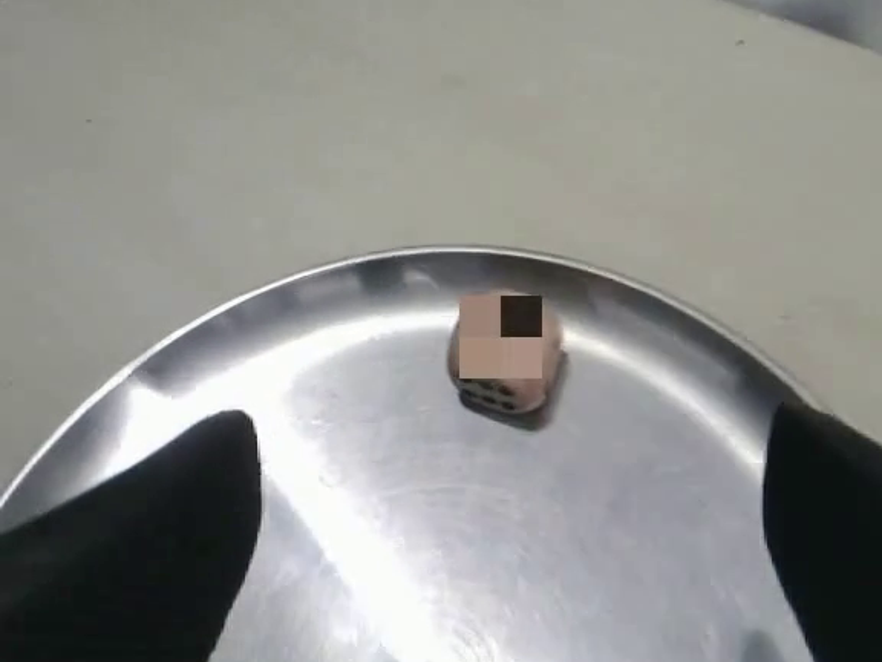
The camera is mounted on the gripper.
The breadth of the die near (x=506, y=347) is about three centimetres.
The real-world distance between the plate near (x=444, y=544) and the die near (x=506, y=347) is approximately six centimetres.
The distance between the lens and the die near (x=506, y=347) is twenty-two centimetres.
